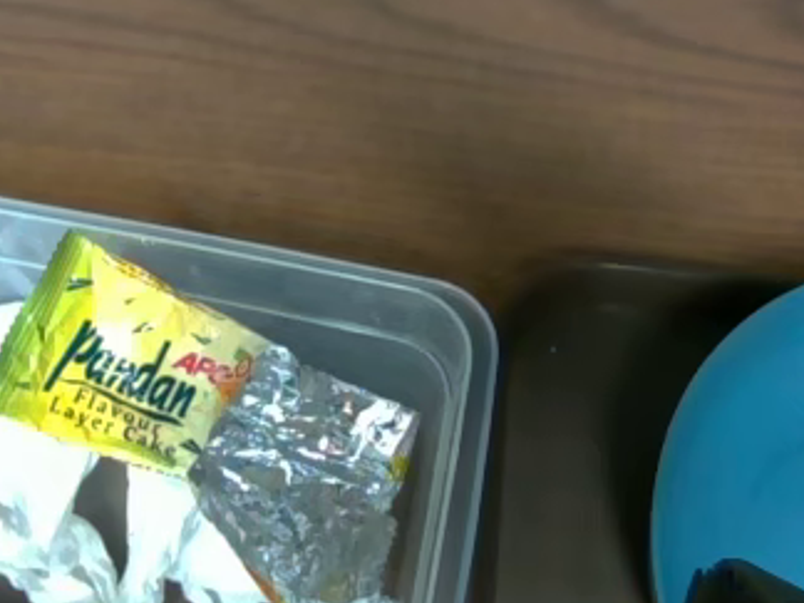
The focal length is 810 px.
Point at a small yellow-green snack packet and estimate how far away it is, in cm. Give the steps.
Position in the image: (120, 370)
Endpoints: (21, 314), (211, 421)
Apparent size = √((211 − 21)² + (421 − 314)²) = 218 px
Real size ≈ 6.4 cm
Distance from the camera = focal length × real size / apparent size = 810 × 6.4 / 218 = 23.8 cm
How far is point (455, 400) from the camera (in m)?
0.23
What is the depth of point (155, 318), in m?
0.24
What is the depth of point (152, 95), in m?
0.38
